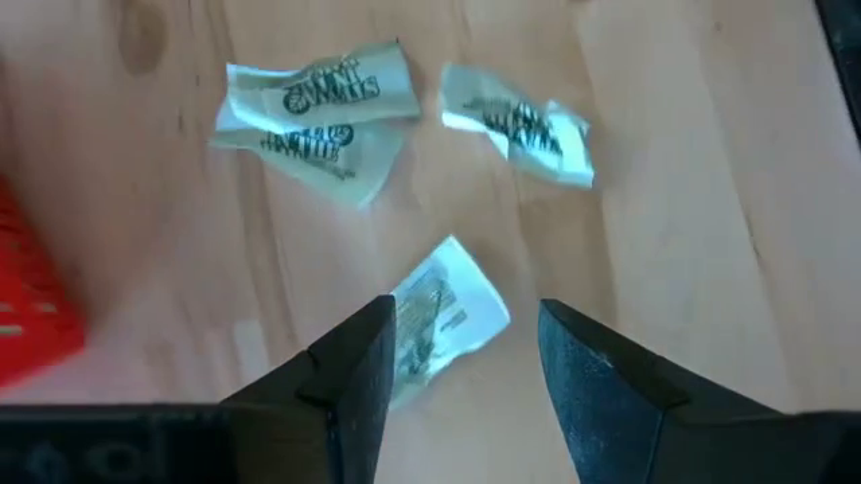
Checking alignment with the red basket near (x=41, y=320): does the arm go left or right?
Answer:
left
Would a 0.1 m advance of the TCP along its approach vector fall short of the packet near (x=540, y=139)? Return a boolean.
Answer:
false
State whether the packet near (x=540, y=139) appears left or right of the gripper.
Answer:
right
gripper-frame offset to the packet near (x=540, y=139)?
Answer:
0.026 m to the right, 0.039 m up, 0.058 m forward
